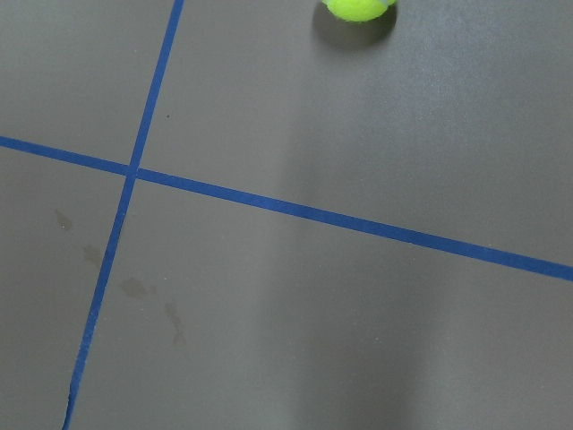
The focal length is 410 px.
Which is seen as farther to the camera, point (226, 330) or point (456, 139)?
point (226, 330)

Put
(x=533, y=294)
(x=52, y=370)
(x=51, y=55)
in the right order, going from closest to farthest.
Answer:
(x=533, y=294), (x=52, y=370), (x=51, y=55)

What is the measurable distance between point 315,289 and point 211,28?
253 mm

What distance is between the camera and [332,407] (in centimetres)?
32.6

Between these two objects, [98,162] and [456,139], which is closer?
[456,139]

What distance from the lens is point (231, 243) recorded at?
1.167ft

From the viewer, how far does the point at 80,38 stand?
1.341 ft

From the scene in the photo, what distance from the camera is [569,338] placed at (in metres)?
0.294

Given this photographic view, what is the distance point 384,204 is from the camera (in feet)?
1.085

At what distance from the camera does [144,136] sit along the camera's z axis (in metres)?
0.383

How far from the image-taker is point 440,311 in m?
0.315

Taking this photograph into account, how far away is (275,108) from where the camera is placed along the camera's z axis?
0.358m

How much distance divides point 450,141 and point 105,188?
30.7cm

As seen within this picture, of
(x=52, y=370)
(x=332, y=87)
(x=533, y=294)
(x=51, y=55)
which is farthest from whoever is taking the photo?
(x=51, y=55)

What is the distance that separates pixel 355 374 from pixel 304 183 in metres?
0.159

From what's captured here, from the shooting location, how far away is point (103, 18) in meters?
0.405

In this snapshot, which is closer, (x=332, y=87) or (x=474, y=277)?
(x=474, y=277)

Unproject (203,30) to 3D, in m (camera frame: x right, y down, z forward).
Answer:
(-0.076, -0.169, 0.380)

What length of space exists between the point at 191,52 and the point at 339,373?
1.013ft

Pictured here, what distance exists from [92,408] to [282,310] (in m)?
0.198

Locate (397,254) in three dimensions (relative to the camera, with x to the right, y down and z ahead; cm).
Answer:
(8.7, 3.3, 32.5)

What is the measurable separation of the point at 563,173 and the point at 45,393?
47.8 cm

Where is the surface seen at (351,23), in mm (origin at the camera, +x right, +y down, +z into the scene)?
(55, -161, 349)
